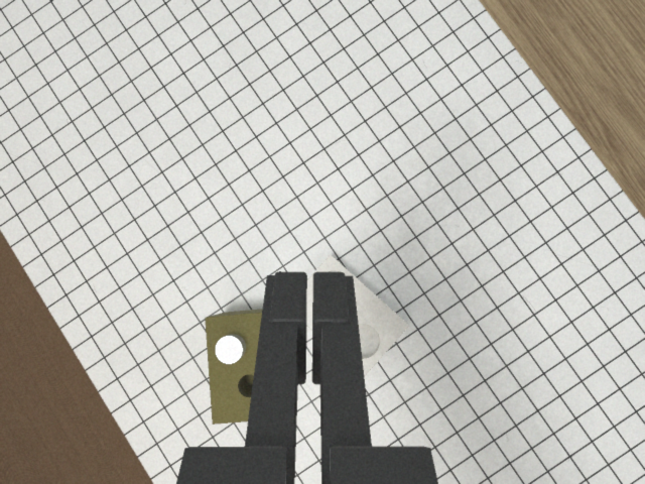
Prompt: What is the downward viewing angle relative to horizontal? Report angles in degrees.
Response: 85

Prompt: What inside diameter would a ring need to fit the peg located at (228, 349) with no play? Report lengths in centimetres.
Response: 2.1

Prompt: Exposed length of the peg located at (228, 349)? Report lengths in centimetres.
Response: 1.3

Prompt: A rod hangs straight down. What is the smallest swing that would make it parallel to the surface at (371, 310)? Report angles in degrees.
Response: 90

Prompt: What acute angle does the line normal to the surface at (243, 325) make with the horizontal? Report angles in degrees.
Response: 90

